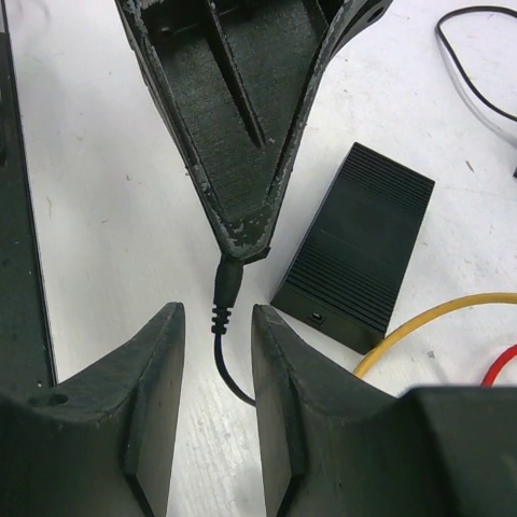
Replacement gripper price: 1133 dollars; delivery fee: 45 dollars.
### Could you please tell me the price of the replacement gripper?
The replacement gripper costs 1133 dollars.

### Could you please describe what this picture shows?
A black connector with a cord is just below a worn, dark, tapered part, between two gripper fingers, with a ribbed black box and yellow and red cables nearby on a scuffed white surface.

### Is the fingertip distance to the spot @ (357, 259) shorter than 11 inches?
yes

### how much further forward from the gripper tips to the small black barrel plug @ (228, 283)
0.4 inches

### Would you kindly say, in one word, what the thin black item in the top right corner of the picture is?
Cable

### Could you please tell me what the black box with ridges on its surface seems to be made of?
Black plastic

